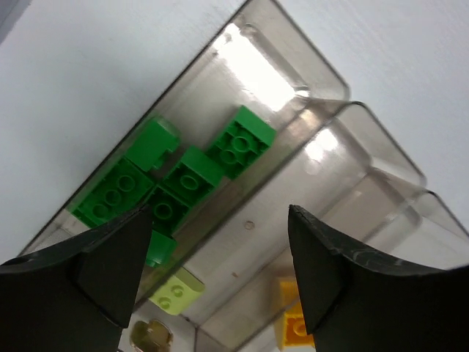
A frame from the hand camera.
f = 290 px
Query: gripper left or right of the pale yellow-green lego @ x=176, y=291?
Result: Right
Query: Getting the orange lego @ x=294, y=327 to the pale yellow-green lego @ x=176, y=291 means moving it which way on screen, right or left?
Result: Left
